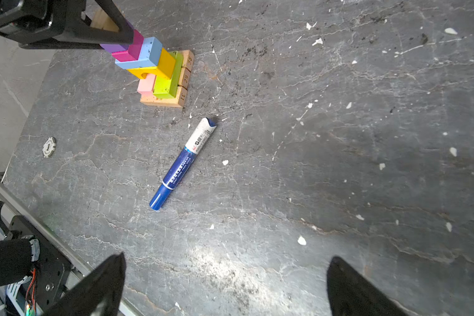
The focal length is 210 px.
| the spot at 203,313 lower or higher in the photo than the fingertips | lower |
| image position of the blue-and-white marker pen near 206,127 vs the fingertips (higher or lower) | higher |
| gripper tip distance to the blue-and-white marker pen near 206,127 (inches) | 7.0 |
